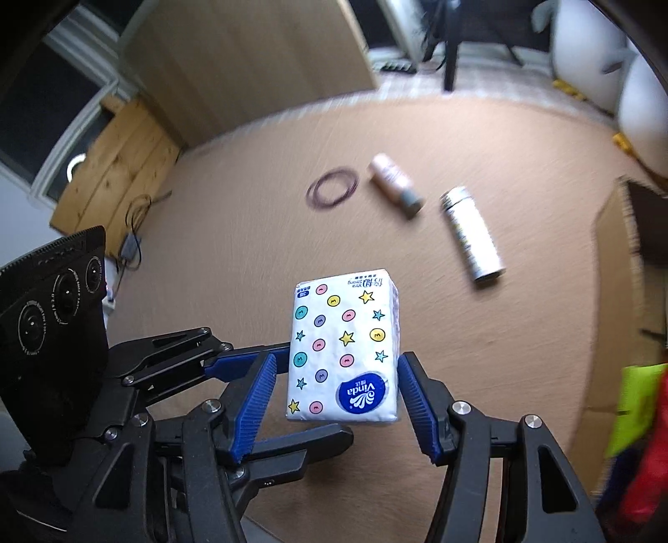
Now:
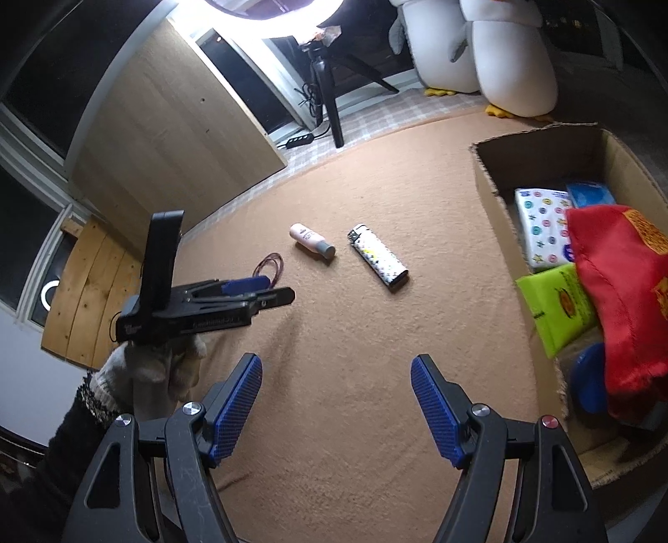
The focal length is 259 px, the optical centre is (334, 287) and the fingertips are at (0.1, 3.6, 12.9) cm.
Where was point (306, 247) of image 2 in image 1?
[385, 189]
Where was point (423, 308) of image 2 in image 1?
[503, 322]
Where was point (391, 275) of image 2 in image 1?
[482, 271]
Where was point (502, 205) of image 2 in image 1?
[639, 268]
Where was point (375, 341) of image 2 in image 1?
[438, 337]
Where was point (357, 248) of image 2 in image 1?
[450, 218]
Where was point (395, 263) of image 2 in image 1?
[491, 255]
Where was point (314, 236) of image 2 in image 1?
[401, 179]
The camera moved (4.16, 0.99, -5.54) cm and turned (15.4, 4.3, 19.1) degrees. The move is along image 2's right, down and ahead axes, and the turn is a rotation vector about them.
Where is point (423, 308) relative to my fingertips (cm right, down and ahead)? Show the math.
In image 1: (503, 322)
Lens distortion: too large to triangulate
Estimated depth ≈ 21.2 cm
Right of the camera ≈ 7.7 cm
Down from the camera ≈ 1.7 cm
Offset = (right, down, depth) - fingertips = (7.7, 1.7, 21.2) - (0.1, 3.6, 12.9) = (7.6, -1.9, 8.3) cm
If I closed now, would that point be between the fingertips? no
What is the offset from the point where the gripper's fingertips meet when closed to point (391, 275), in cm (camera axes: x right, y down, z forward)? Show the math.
In image 1: (482, 271)
Lens distortion: too large to triangulate
Estimated depth ≈ 22.9 cm
Right of the camera ≈ 5.2 cm
Down from the camera ≈ -1.1 cm
Offset = (right, down, depth) - fingertips = (5.2, -1.1, 22.9) - (0.1, 3.6, 12.9) = (5.1, -4.7, 10.0) cm
If I closed now, would that point be between the fingertips? no
